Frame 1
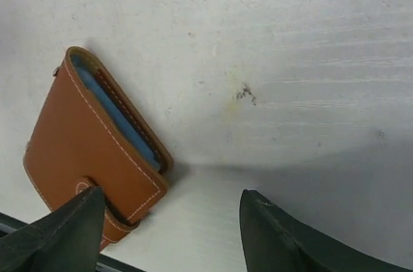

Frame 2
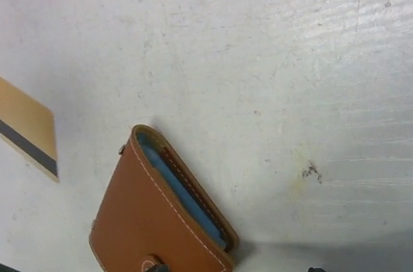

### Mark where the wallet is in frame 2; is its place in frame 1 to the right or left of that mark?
left

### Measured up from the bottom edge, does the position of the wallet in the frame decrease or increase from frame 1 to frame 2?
decrease

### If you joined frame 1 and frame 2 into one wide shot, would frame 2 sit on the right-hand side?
no

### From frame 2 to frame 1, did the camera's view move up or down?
down

